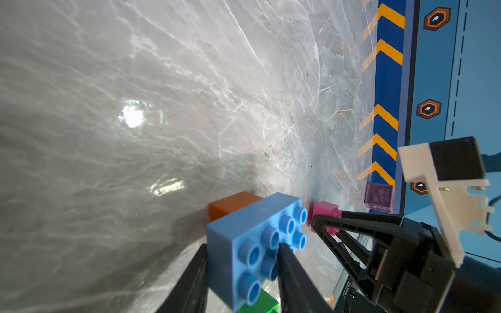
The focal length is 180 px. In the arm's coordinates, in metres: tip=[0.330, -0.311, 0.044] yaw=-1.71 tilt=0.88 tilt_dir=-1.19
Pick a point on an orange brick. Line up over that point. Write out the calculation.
Orange brick: pixel (230, 203)
Where the gripper would land: (245, 253)
Offset right in the image: about 0.007 m (measured parallel to the ground, though from here the point appears left of the landing spot)
Offset up in the image: about 0.019 m
Image right, in the arm's axes = (cos(yaw), sin(yaw)) = (cos(-1.71), sin(-1.71)) = (-0.139, -0.990)
Image up, in the arm's axes = (-sin(yaw), cos(yaw)) = (0.990, -0.139)
Move = offset right * image right + offset up * image up = 0.007 * (-0.139, -0.990) + 0.019 * (0.990, -0.139) = (0.018, -0.010) m
New position = tip + move = (0.330, -0.311) + (0.018, -0.010) = (0.348, -0.321) m
Length of the move = sqrt(0.018^2 + (-0.010)^2) = 0.021 m
Lined up before moving (within 0.02 m)? 0.021 >= 0.02, so no
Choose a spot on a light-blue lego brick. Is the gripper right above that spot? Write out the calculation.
Light-blue lego brick: pixel (244, 233)
Where the gripper would land: (245, 253)
Offset right in the image: about -0.012 m
Offset up in the image: about 0.019 m
Image right, in the arm's axes = (cos(yaw), sin(yaw)) = (cos(-1.71), sin(-1.71)) = (-0.139, -0.990)
Image up, in the arm's axes = (-sin(yaw), cos(yaw)) = (0.990, -0.139)
Move = offset right * image right + offset up * image up = -0.012 * (-0.139, -0.990) + 0.019 * (0.990, -0.139) = (0.020, 0.009) m
New position = tip + move = (0.330, -0.311) + (0.020, 0.009) = (0.350, -0.302) m
Length of the move = sqrt(0.020^2 + 0.009^2) = 0.022 m
Lined up (within 0.02 m)? 0.022 >= 0.02, so no
